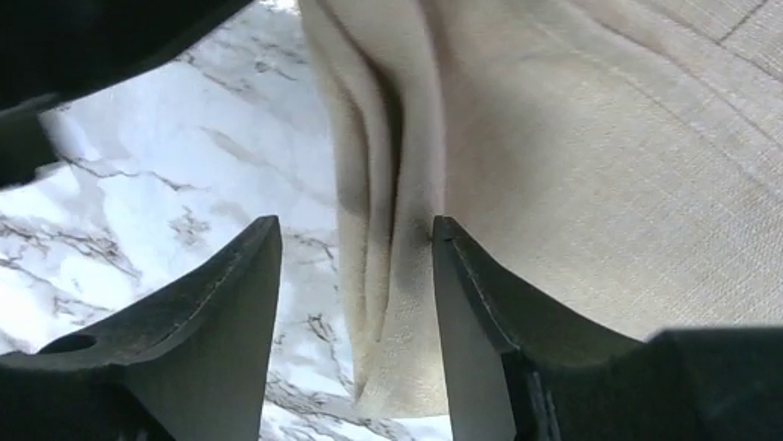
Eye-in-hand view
Question: Project the fingertip-to-cloth near [592, 52] vector onto the approach axis: how long is it (inches)? Tell me briefly.
Answer: It's 1.6 inches.

Question: pointing line of jaws within 1 inch of the cloth near [592, 52]
(yes/no)
Answer: no

